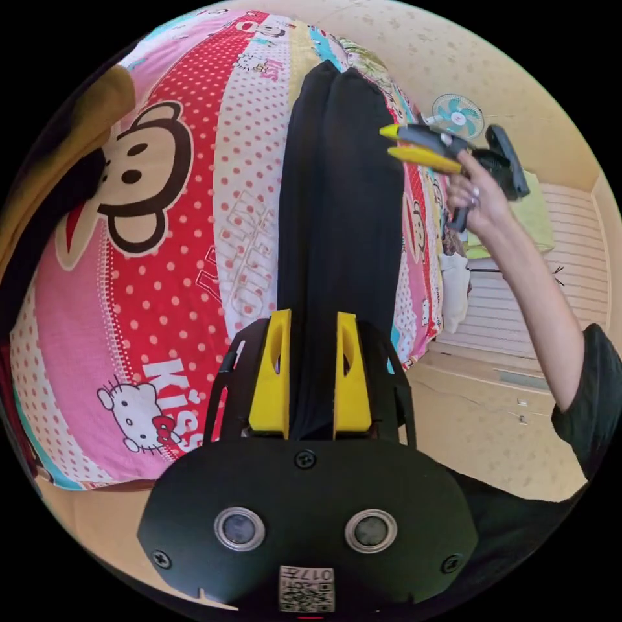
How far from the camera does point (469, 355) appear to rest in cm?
217.2

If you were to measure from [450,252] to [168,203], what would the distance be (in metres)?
1.053

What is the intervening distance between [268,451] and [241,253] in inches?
7.33

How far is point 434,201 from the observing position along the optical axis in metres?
0.640

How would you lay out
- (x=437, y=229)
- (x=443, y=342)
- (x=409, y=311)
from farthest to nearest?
(x=443, y=342)
(x=437, y=229)
(x=409, y=311)

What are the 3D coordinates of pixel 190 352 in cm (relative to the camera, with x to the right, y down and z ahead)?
(-12.0, 3.4, 15.4)

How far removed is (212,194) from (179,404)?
0.223m

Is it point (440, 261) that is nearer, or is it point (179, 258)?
point (179, 258)

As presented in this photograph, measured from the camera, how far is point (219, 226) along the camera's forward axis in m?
0.164

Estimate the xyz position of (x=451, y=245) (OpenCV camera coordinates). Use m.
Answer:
(0.727, -0.379, 0.751)

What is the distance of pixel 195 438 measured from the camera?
0.152 metres

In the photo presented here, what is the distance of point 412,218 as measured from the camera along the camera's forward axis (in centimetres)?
47.9

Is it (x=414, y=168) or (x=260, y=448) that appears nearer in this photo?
(x=260, y=448)

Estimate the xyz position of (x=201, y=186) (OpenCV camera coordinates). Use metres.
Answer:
(-0.121, -0.141, 0.143)

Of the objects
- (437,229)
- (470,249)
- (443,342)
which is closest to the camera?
(437,229)

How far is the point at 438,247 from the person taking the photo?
679 millimetres

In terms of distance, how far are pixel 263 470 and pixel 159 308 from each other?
0.548 feet

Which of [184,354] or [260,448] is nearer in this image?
[260,448]

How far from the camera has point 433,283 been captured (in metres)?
0.628

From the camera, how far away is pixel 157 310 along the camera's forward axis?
0.133 metres

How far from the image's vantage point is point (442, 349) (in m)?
2.528

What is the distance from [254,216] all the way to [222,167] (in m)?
0.075

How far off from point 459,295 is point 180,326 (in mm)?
954
